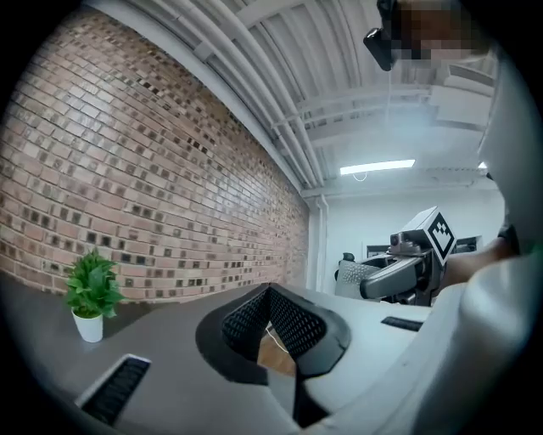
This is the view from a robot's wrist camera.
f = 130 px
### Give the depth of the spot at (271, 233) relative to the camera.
Depth: 156.8 cm.

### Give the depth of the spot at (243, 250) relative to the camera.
Depth: 112.8 cm.

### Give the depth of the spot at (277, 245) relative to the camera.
Depth: 169.9 cm.

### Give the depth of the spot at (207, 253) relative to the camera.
Depth: 80.9 cm.

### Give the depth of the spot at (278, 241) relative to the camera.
Depth: 173.2 cm.

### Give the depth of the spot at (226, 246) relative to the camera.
Depth: 96.4 cm.

